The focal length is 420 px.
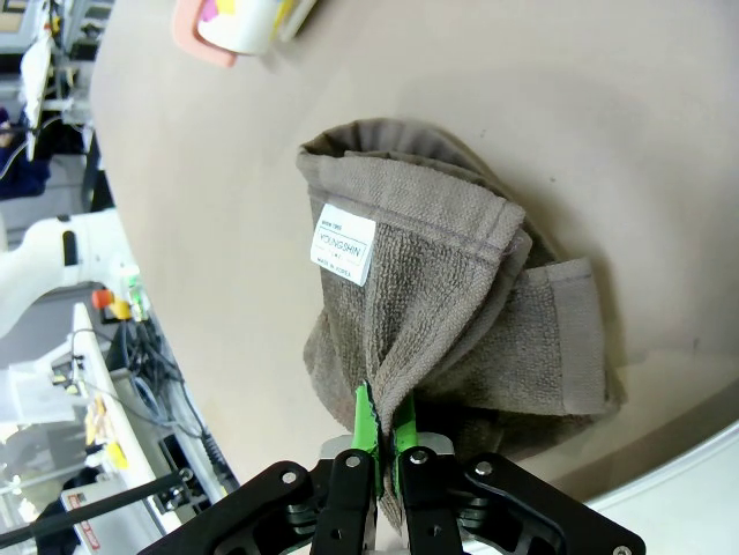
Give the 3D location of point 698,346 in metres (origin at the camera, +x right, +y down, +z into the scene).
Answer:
(0.127, 0.024, 0.127)

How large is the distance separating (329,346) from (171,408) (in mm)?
727

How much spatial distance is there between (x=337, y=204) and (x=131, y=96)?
1.416 feet

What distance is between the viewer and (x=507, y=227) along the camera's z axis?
4.06 inches

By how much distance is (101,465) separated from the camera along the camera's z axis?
2.965 feet

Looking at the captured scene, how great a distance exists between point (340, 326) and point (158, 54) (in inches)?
15.18

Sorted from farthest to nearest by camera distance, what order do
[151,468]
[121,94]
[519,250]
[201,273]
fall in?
[151,468], [121,94], [201,273], [519,250]

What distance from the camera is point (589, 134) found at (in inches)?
5.64

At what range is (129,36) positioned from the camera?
408mm

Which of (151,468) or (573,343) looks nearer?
(573,343)

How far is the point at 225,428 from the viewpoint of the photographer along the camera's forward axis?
0.366m

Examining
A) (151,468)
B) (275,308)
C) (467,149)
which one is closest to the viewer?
(467,149)

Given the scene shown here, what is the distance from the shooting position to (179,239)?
36.0 centimetres

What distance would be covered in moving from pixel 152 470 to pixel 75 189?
127.83 inches

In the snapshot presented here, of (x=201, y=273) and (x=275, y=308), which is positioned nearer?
(x=275, y=308)

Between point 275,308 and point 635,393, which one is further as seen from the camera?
point 275,308

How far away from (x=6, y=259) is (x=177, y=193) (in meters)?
0.348

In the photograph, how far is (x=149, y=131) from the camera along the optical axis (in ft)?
1.253

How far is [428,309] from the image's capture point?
11.6cm

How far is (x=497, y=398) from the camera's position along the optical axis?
0.134 meters

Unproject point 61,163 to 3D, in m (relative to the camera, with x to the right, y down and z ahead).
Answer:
(-2.650, -1.042, 2.866)

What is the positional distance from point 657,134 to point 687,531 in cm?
17.2

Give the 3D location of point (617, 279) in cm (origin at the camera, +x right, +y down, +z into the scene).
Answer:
(9.7, -0.2, 14.6)
